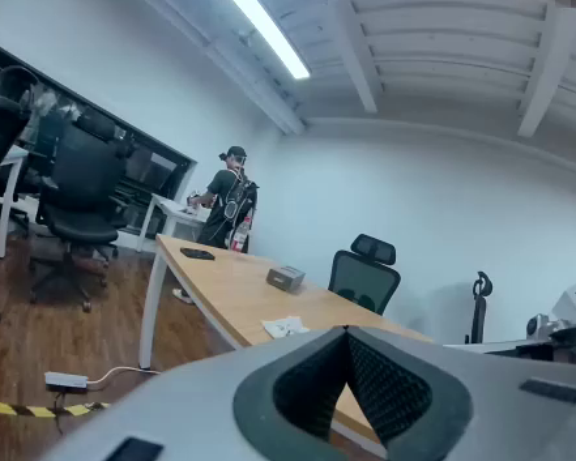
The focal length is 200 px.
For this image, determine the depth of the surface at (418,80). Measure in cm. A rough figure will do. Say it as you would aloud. One hundred fifty-one centimetres.
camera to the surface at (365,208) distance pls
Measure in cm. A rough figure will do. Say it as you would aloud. One hundred ninety centimetres.
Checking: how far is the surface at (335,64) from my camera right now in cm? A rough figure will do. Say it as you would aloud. One hundred ninety-three centimetres.
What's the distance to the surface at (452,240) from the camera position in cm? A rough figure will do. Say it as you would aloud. One hundred thirty-three centimetres.
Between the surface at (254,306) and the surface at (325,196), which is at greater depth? The surface at (325,196).
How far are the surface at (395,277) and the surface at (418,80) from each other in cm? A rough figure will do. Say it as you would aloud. Two hundred eleven centimetres.
